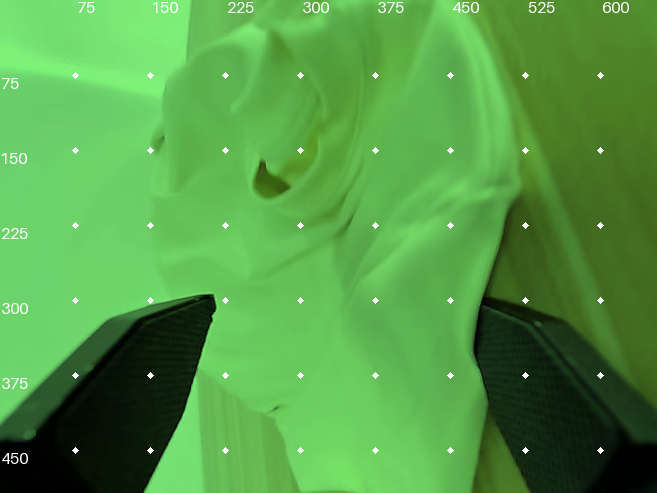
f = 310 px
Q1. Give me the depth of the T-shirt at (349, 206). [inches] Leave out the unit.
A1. 4.4

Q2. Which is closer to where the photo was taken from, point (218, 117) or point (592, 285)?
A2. point (592, 285)

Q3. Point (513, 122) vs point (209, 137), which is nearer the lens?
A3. point (513, 122)

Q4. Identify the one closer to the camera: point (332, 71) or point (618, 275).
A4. point (618, 275)

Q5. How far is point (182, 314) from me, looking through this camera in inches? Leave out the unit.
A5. 3.2

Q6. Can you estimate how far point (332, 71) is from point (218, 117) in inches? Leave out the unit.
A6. 2.8

